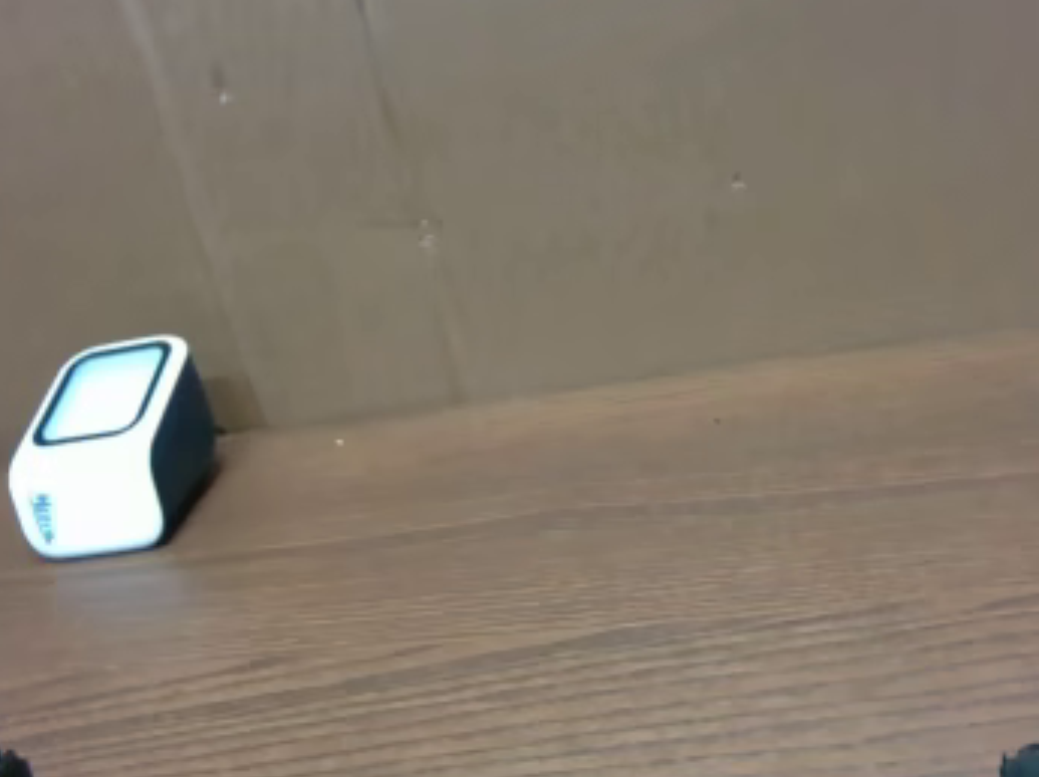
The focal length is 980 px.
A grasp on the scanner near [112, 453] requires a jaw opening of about 4.7 in.
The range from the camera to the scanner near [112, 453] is 21.5 in.
